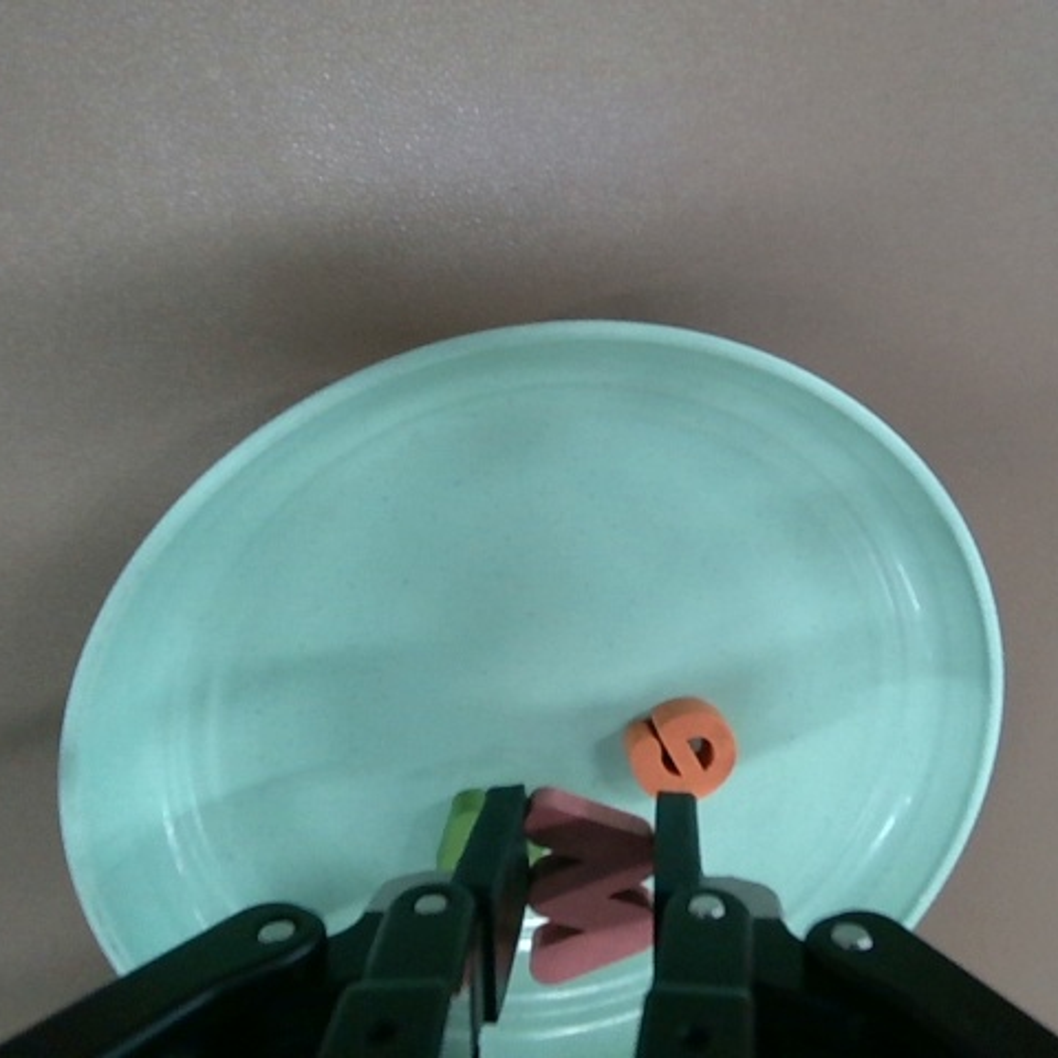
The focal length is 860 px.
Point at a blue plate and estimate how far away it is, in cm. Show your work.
Pixel: (516, 538)
Endpoints: (83, 661), (992, 607)
Span in pixels = √((992 − 83)² + (661 − 607)²) = 911 px
Actual span ≈ 18.2 cm
Depth = focal length × actual span / span in pixels = 860 × 18.2 / 911 = 17.2 cm
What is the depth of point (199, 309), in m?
0.161
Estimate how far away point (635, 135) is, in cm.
16.8
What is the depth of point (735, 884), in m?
0.131
